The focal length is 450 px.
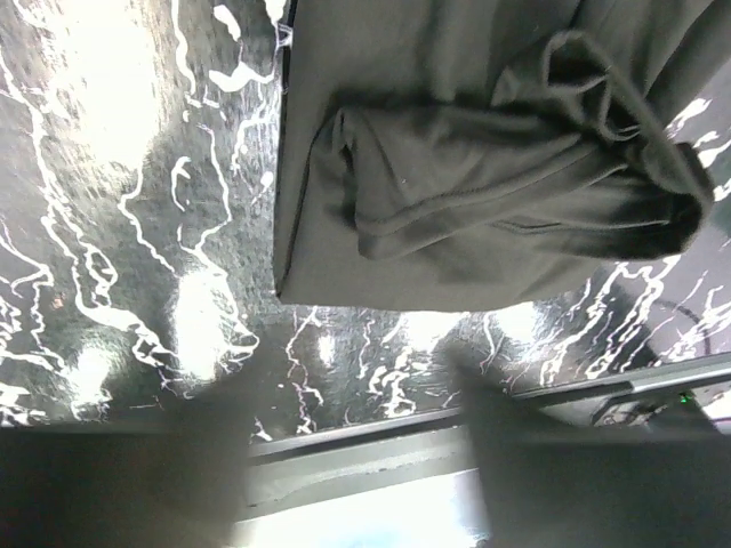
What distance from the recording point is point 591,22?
0.192 m

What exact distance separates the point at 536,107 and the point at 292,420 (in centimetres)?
29.6

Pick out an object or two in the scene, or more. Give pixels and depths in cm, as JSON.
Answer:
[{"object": "shirt", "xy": [457, 171], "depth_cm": 20.0}]

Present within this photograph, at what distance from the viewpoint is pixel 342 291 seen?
10.34 inches

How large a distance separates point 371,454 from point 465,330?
0.191m

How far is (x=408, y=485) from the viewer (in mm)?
539

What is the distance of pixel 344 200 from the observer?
8.50 inches

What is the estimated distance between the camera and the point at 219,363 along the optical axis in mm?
298

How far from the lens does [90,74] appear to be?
0.164 m

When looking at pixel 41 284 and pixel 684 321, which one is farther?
pixel 684 321

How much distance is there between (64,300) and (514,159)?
9.32 inches

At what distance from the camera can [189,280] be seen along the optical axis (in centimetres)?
24.2

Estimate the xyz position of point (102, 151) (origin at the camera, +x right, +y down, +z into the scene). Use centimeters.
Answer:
(-11.0, -5.3, 18.4)

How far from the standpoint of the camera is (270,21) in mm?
166

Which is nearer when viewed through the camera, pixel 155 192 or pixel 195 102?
pixel 195 102

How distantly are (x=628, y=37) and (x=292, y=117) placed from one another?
15.8 cm

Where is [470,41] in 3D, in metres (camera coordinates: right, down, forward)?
(0.044, -0.101, 0.188)
